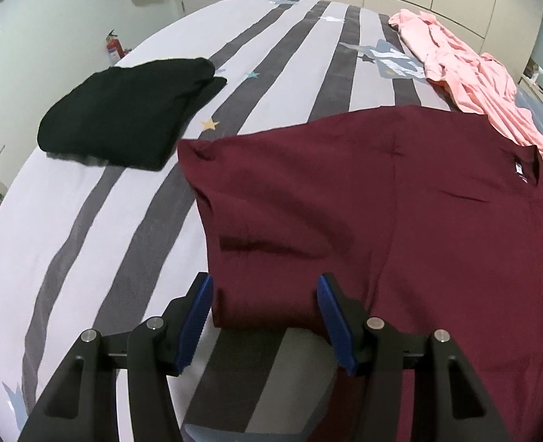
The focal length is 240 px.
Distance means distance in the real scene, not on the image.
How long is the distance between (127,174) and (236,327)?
184 mm

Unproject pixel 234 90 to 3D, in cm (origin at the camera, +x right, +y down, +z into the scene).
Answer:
(-4.6, -16.4, 26.4)

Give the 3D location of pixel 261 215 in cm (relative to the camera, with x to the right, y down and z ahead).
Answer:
(-0.6, -0.4, 15.9)

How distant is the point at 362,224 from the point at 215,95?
0.23 meters

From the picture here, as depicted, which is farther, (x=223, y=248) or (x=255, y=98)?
(x=255, y=98)

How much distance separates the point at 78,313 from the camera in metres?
0.14

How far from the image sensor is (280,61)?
0.989 feet

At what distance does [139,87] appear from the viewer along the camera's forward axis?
8.88 inches

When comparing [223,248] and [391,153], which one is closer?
[223,248]

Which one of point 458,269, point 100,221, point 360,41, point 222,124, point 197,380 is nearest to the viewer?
point 197,380

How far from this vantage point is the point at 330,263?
15.5 cm

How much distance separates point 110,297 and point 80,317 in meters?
0.04

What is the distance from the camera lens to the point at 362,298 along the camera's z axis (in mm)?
143

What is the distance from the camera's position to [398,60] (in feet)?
1.04

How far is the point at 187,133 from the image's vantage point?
0.749 ft

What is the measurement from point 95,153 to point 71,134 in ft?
0.19

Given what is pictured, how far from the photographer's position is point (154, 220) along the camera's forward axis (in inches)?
7.22
